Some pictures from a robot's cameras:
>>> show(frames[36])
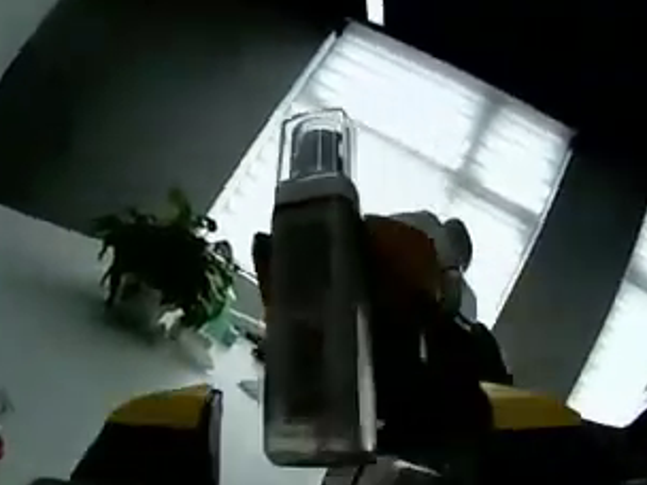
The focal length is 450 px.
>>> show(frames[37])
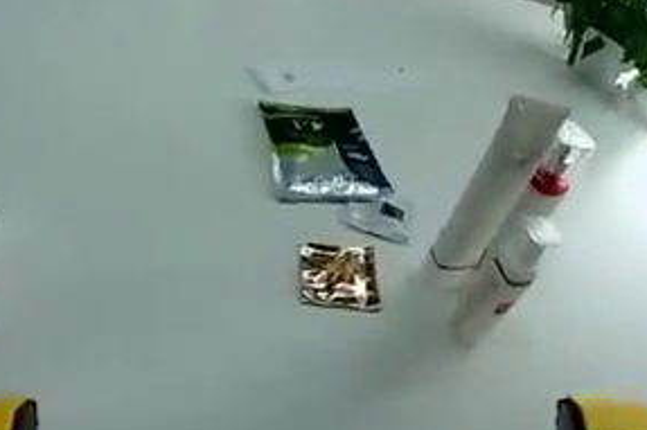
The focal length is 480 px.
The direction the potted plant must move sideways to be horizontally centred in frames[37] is left.
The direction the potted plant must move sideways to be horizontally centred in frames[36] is right.
